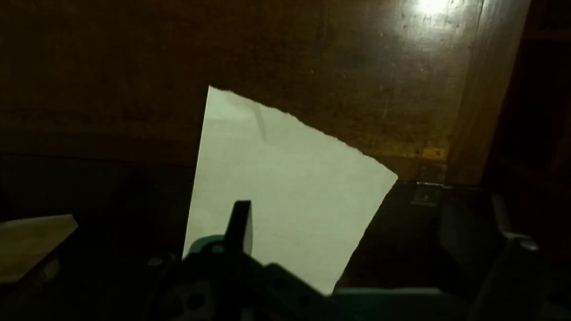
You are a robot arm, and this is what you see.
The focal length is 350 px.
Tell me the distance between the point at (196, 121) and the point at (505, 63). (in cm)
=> 41.8cm
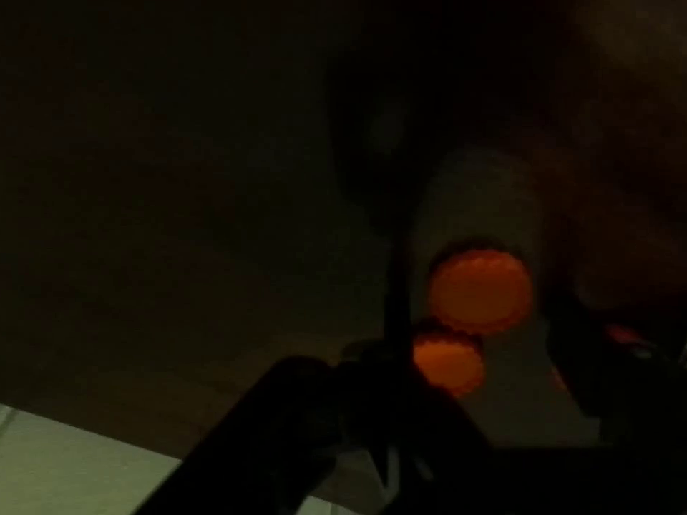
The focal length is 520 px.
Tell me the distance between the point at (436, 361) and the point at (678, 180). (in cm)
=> 8.7cm
